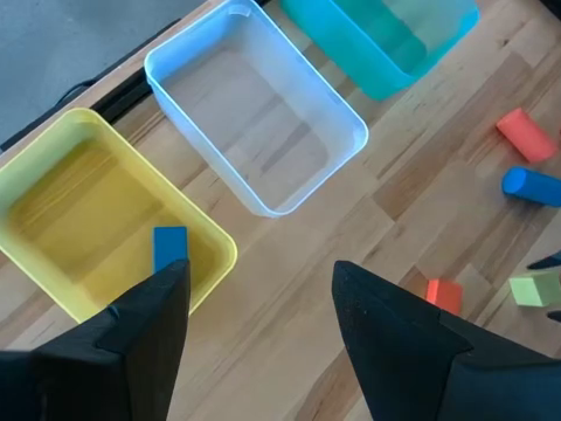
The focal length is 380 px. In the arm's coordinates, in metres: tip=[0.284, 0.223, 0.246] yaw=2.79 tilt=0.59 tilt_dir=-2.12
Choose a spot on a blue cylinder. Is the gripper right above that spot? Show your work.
Blue cylinder: pixel (528, 185)
Where the gripper would land: (210, 294)
Error right in the image ~ 0.340 m
Error up in the image ~ 0.115 m
Image right, in the arm's axes = (cos(yaw), sin(yaw)) = (cos(2.79), sin(2.79)) = (-0.939, 0.344)
Image up, in the arm's axes = (-sin(yaw), cos(yaw)) = (-0.344, -0.939)
Move = error right * image right + error up * image up = 0.340 * (-0.939, 0.344) + 0.115 * (-0.344, -0.939) = (-0.359, 0.009) m
New position = tip + move = (0.284, 0.223) + (-0.359, 0.009) = (-0.075, 0.232) m
Length of the move = sqrt((-0.359)**2 + 0.009**2) = 0.359 m
Lined up (within 0.02 m)? 0.359 >= 0.02, so no
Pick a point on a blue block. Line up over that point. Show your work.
Blue block: pixel (170, 235)
Where the gripper would land: (210, 294)
Error right in the image ~ -0.038 m
Error up in the image ~ 0.050 m
Image right, in the arm's axes = (cos(yaw), sin(yaw)) = (cos(2.79), sin(2.79)) = (-0.939, 0.344)
Image up, in the arm's axes = (-sin(yaw), cos(yaw)) = (-0.344, -0.939)
Move = error right * image right + error up * image up = -0.038 * (-0.939, 0.344) + 0.050 * (-0.344, -0.939) = (0.018, -0.060) m
New position = tip + move = (0.284, 0.223) + (0.018, -0.060) = (0.302, 0.163) m
Length of the move = sqrt(0.018**2 + (-0.060)**2) = 0.063 m
Already lined up (within 0.02 m)? 0.063 >= 0.02, so no
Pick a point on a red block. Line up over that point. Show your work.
Red block: pixel (443, 291)
Where the gripper would land: (210, 294)
Error right in the image ~ 0.234 m
Error up in the image ~ 0.003 m
Image right, in the arm's axes = (cos(yaw), sin(yaw)) = (cos(2.79), sin(2.79)) = (-0.939, 0.344)
Image up, in the arm's axes = (-sin(yaw), cos(yaw)) = (-0.344, -0.939)
Move = error right * image right + error up * image up = 0.234 * (-0.939, 0.344) + 0.003 * (-0.344, -0.939) = (-0.221, 0.078) m
New position = tip + move = (0.284, 0.223) + (-0.221, 0.078) = (0.063, 0.301) m
Length of the move = sqrt((-0.221)**2 + 0.078**2) = 0.234 m
Already lined up (within 0.02 m)? 0.234 >= 0.02, so no
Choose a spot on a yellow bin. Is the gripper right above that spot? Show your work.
Yellow bin: pixel (69, 209)
Where the gripper would land: (210, 294)
Error right in the image ~ -0.134 m
Error up in the image ~ 0.077 m
Image right, in the arm's axes = (cos(yaw), sin(yaw)) = (cos(2.79), sin(2.79)) = (-0.939, 0.344)
Image up, in the arm's axes = (-sin(yaw), cos(yaw)) = (-0.344, -0.939)
Move = error right * image right + error up * image up = -0.134 * (-0.939, 0.344) + 0.077 * (-0.344, -0.939) = (0.099, -0.118) m
New position = tip + move = (0.284, 0.223) + (0.099, -0.118) = (0.383, 0.105) m
Length of the move = sqrt(0.099**2 + (-0.118)**2) = 0.154 m
Lined up (within 0.02 m)? 0.154 >= 0.02, so no
